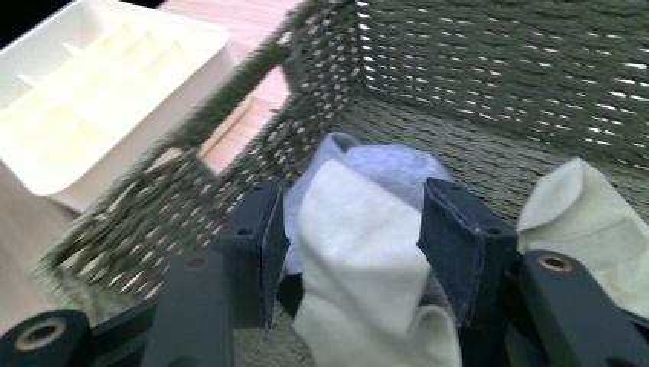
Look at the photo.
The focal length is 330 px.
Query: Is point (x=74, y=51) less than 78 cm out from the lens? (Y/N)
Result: Y
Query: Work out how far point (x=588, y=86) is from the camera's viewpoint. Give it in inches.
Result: 8.0 in
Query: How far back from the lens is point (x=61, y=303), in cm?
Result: 12.6 cm
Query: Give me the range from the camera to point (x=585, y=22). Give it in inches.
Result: 7.0 in
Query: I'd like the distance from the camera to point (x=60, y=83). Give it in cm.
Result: 38.8 cm
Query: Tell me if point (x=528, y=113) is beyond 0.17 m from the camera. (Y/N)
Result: Y
